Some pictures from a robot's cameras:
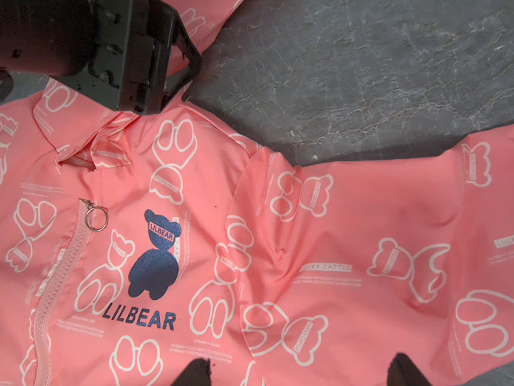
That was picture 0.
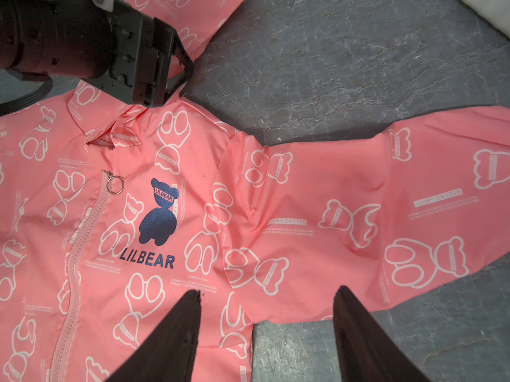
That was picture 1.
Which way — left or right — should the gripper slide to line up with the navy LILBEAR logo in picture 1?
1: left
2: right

1

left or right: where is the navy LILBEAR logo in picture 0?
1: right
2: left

2

